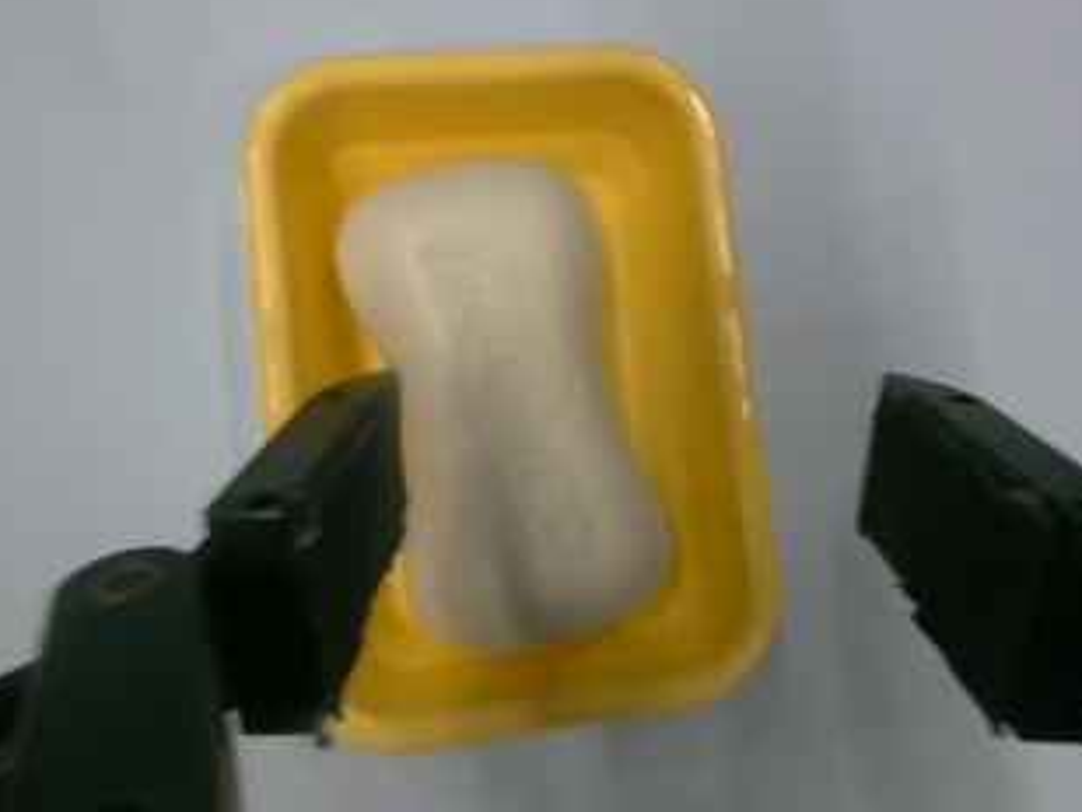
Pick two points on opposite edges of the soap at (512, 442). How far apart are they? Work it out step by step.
Physical size ≈ 8.9 cm
Opposite edges: (451, 165), (556, 637)
Size in the image = √((556 − 451)² + (637 − 165)²) = 484 px
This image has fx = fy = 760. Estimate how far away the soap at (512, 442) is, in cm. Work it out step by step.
Distance from the camera = focal length × physical size / size in the image = 760 × 8.9 / 484 = 14.0 cm
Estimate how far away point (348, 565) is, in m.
0.078
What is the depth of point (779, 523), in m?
0.184
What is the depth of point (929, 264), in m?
0.195
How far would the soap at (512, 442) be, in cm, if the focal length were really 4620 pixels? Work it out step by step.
Distance from the camera = focal length × physical size / size in the image = 4620 × 8.9 / 484 = 85.0 cm
